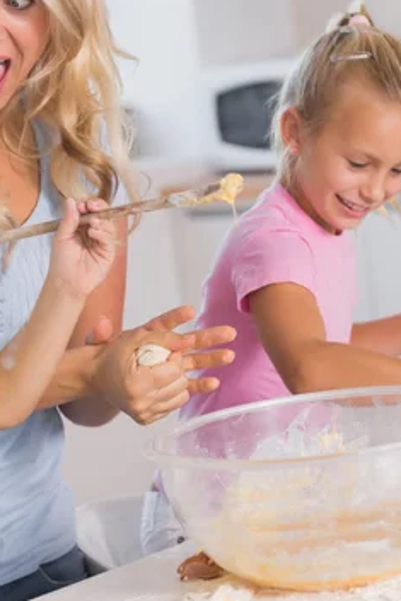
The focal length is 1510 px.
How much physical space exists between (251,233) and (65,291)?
1.15 feet

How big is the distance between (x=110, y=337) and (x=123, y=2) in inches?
101

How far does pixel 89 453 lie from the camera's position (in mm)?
3587

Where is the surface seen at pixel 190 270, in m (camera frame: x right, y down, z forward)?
(-0.03, -0.08, 3.94)

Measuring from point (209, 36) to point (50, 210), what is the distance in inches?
90.2

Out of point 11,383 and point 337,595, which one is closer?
point 337,595

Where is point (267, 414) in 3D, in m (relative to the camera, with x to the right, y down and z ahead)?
(0.07, 0.11, 1.50)

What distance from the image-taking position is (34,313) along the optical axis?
5.30ft

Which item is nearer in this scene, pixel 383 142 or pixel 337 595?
pixel 337 595

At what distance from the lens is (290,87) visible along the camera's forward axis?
194cm

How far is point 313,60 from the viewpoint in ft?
6.23

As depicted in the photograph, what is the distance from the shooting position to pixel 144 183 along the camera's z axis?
2.17 metres

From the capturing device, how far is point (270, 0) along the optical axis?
166 inches

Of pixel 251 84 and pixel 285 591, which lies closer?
pixel 285 591

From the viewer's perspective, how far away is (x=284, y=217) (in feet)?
6.20

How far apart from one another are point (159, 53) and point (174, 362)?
2672 millimetres

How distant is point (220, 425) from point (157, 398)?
3.3 inches

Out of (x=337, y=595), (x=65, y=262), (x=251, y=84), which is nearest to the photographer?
(x=337, y=595)

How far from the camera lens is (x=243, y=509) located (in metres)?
1.30

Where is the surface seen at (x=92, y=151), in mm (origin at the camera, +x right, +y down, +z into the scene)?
(-131, -182, 1839)

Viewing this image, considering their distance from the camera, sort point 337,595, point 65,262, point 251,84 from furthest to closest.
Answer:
point 251,84 → point 65,262 → point 337,595

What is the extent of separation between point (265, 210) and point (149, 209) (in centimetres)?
42

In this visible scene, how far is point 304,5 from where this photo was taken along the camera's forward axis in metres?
4.27
